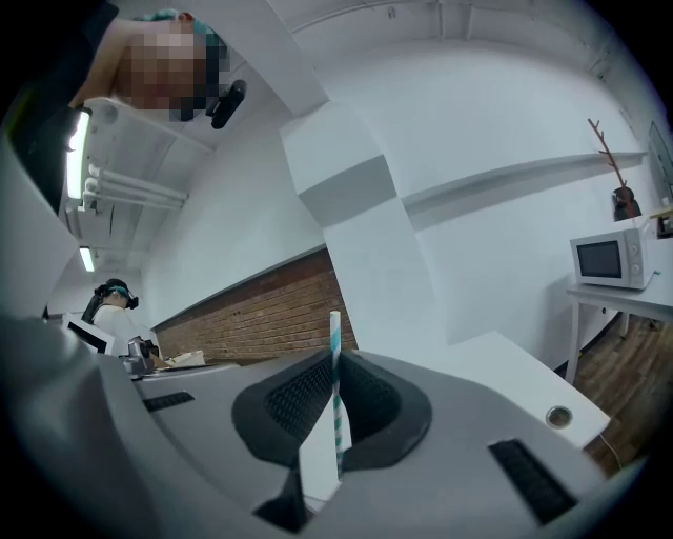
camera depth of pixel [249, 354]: 121.8 cm.
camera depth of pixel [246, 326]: 122.3 cm.
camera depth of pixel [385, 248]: 68.6 cm.
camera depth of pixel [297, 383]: 6.4 cm.
